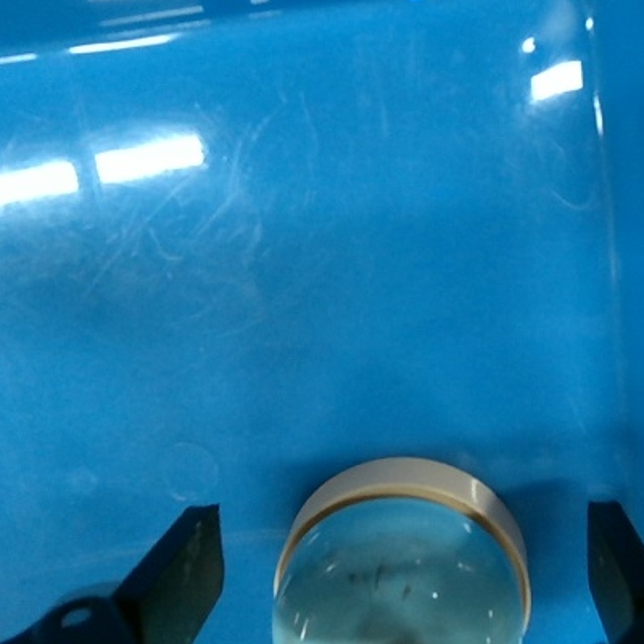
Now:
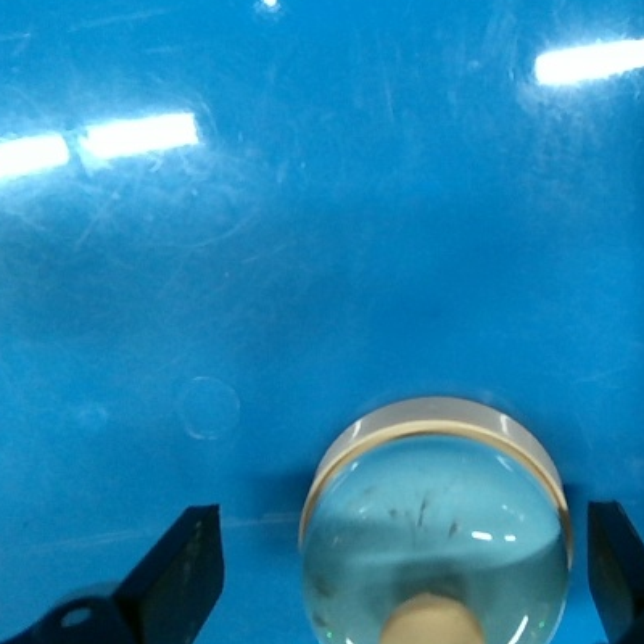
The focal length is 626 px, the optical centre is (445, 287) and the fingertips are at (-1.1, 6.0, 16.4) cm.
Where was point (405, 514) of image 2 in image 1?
[363, 578]
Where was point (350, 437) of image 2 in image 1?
[323, 494]
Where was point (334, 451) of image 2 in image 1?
[309, 506]
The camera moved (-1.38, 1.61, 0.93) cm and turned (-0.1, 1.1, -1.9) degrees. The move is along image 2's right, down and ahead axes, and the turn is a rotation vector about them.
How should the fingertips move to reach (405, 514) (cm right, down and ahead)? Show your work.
Match in image 1: (363, 578)
Lens distortion: small
Corrected for the turn = (363, 578) rotated by (0.1, -1.1, 1.9) degrees = (341, 574)
Shift in x = 341 − 405 = -64 px
Pixels from centre = 341 − 445 = -104 px
Depth = (focal length × move right − pixels from centre × move ahead) / shift = (626 × (-1.38) − (-104) × 0.93) / (-64) = (-863.88 − (-96.72)) / (-64) = -767.16 / (-64) = 12.0 cm
Right of the camera = (x − centre x) × depth / focal length = (405 − 445) × 12.0 / 626 = -0.8 cm
Down from the camera = (y − centre y) × depth / focal length = (514 − 287) × 12.0 / 626 = 4.4 cm
From the fingertips = (right, down, depth) − fingertips = (-0.8, 4.4, 12.0) − (-1.1, 6.0, 16.4) = (0.3, -1.6, -4.4) cm
Between the fingers? no
